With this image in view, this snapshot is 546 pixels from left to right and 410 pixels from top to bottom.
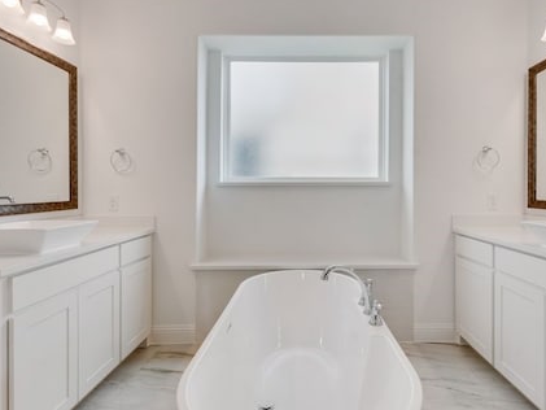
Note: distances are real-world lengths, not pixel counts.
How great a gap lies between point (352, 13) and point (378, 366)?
2.30m

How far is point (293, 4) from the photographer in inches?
100

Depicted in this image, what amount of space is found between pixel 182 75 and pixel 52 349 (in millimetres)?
1851

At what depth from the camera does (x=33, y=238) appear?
167 centimetres

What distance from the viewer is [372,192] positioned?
112 inches

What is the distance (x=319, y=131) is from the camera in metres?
2.92

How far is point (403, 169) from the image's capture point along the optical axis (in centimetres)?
276

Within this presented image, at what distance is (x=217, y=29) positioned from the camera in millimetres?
2614

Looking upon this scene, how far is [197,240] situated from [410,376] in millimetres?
1839

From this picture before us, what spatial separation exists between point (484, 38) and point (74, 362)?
320 centimetres

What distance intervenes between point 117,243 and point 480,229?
2.36 metres

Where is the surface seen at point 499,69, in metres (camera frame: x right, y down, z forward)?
(1.65, -0.99, 2.44)

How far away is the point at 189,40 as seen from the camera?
2637mm

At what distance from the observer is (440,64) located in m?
2.49

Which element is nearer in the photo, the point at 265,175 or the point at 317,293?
the point at 317,293

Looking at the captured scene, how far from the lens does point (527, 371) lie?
172 cm

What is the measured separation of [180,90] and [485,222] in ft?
7.90

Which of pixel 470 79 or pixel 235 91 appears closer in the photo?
pixel 470 79

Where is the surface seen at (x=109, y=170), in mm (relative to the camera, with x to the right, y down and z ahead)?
(-1157, -256, 2726)

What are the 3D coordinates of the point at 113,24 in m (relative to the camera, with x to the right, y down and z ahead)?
(-1.13, -1.31, 2.67)
